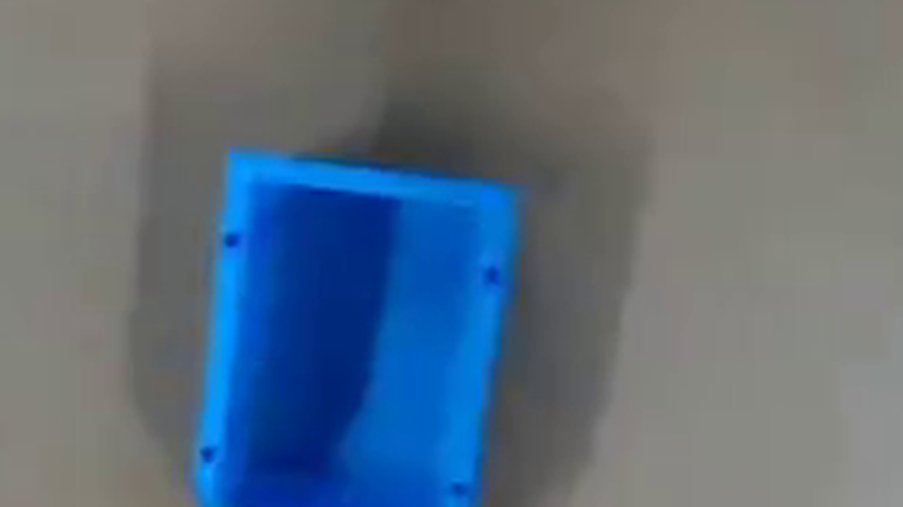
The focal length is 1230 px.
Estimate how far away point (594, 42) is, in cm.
53.1
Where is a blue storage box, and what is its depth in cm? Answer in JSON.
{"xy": [362, 277], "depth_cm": 55.6}
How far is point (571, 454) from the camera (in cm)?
56.3
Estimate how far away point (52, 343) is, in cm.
57.8
